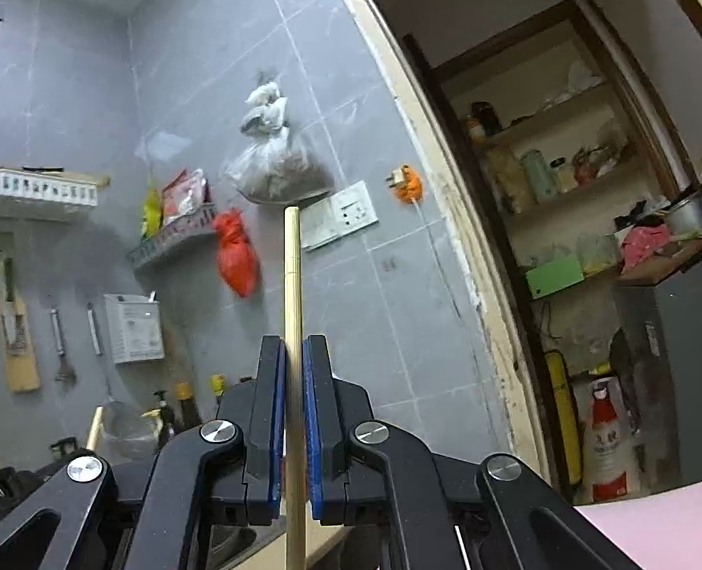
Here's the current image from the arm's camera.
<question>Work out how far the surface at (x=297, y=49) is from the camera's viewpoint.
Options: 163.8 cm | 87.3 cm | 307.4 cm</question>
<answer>87.3 cm</answer>
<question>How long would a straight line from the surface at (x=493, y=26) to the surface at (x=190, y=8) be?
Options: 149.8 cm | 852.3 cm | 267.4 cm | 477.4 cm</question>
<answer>149.8 cm</answer>
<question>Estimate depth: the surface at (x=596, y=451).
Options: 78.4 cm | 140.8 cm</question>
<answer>140.8 cm</answer>
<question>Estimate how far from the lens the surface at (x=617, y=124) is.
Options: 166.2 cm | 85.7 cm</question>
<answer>166.2 cm</answer>
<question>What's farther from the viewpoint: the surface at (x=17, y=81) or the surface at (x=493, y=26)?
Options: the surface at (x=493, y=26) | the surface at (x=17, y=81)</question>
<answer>the surface at (x=493, y=26)</answer>
